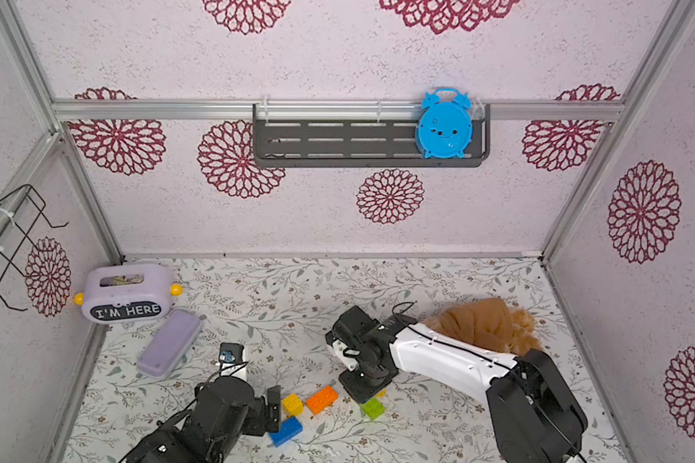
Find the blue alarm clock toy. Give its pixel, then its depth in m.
(443, 125), 0.904 m
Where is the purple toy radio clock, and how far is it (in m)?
(134, 292), 1.040 m
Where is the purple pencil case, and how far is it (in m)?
(164, 351), 1.011 m
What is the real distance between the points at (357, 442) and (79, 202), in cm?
85.4
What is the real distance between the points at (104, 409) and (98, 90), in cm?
66.0
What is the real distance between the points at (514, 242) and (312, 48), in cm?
75.4
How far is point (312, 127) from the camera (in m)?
0.97
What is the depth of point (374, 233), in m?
1.24
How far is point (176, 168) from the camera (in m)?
1.07
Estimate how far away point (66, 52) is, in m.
0.87
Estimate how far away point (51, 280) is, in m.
0.99
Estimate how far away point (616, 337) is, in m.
1.02
